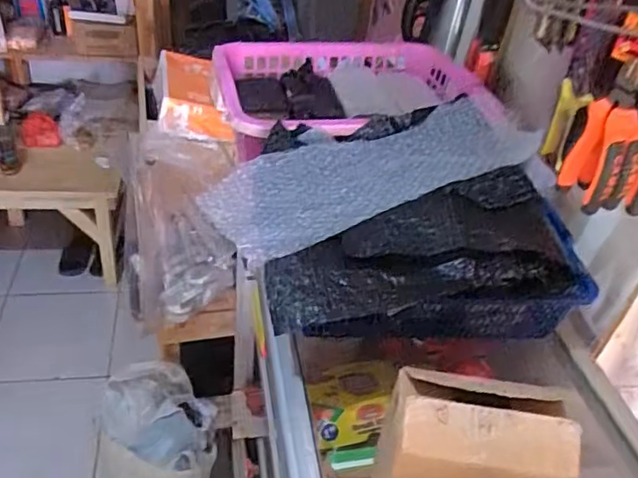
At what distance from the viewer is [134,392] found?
1.420 metres

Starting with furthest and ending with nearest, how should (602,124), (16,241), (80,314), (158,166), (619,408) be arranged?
(16,241), (80,314), (158,166), (619,408), (602,124)

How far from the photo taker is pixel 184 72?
1.223 meters

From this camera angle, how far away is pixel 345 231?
607 mm

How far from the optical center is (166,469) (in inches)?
50.54

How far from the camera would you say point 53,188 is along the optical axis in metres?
1.947

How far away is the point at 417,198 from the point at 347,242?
0.105 m

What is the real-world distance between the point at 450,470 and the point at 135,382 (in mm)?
1142

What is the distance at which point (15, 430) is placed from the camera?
1.806 metres

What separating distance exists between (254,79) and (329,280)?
0.554 meters

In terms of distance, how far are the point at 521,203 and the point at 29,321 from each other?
79.55 inches

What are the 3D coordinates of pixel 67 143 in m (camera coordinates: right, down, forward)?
(-0.966, -0.370, 2.163)

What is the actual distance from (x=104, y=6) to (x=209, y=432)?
1.654m

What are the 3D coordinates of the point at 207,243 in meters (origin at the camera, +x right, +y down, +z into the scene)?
(-0.229, 0.010, 1.172)

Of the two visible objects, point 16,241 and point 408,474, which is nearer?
point 408,474

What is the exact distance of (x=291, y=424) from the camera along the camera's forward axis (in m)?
0.636

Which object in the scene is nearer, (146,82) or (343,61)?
(343,61)

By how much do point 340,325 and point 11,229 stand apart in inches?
88.91

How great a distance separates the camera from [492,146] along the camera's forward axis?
2.477 feet

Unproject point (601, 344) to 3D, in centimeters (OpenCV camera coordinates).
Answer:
(35.8, 13.4, 75.9)

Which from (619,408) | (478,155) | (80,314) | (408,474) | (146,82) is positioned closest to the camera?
(408,474)

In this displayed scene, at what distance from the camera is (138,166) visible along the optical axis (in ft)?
3.401

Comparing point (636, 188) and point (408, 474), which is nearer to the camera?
point (408, 474)
